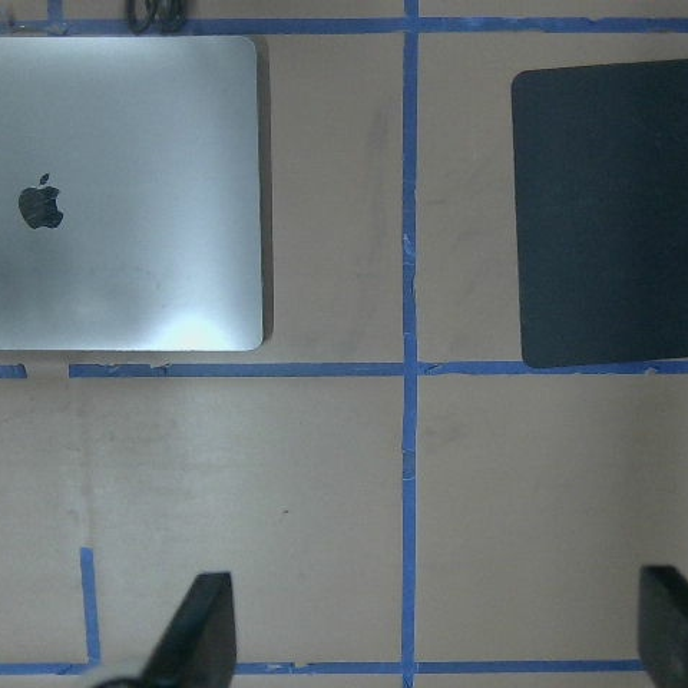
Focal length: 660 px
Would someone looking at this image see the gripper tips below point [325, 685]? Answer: No.
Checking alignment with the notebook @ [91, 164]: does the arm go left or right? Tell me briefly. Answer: The notebook @ [91, 164] is positioned to the gripper's left.
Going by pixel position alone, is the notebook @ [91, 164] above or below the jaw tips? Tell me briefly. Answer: In the frame, the notebook @ [91, 164] is above the jaw tips.
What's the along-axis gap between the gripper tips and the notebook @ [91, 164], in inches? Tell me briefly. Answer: For the fingertips to be even with the notebook @ [91, 164], the arm must advance 12.4 inches.
